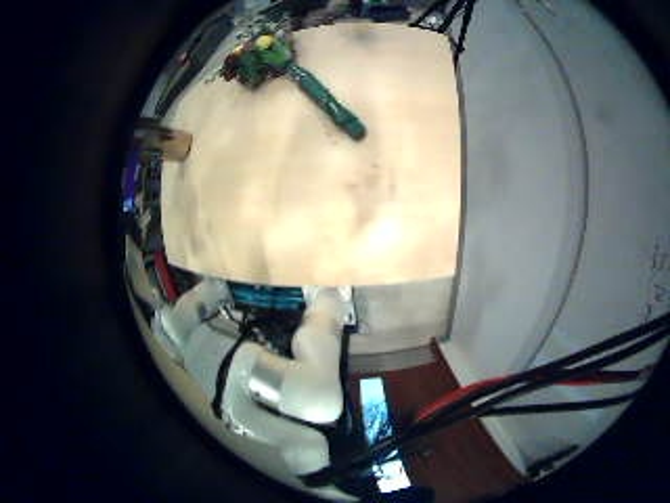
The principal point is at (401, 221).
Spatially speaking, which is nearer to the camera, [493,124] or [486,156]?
[493,124]

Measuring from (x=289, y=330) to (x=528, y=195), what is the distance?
1.089 metres

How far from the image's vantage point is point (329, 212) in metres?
0.324

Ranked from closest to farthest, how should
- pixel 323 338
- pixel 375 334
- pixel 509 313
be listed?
pixel 323 338 → pixel 509 313 → pixel 375 334

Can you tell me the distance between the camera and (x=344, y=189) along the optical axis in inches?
12.75

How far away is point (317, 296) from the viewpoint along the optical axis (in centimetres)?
34.8

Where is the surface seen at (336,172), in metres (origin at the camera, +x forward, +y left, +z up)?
(0.314, 0.144, 0.104)

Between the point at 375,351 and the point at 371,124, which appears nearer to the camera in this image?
the point at 371,124

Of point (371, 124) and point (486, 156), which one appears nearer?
point (371, 124)

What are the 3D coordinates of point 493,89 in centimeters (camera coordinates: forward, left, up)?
(63.0, -50.8, 74.6)

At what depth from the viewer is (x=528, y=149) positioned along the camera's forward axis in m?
0.525

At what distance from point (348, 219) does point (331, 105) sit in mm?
244

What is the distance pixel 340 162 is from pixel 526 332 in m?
1.015

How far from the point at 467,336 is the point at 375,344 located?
897 mm

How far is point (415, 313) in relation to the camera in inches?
52.20

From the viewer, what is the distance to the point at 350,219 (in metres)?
0.336

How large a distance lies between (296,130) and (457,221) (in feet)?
1.466

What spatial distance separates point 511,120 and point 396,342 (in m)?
1.973

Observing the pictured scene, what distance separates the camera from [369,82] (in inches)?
11.48

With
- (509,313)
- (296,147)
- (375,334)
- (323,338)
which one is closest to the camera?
(323,338)

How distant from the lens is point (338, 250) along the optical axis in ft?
1.117

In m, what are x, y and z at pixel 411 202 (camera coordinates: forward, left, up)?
(0.359, -0.020, 0.044)

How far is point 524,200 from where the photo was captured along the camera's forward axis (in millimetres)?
599
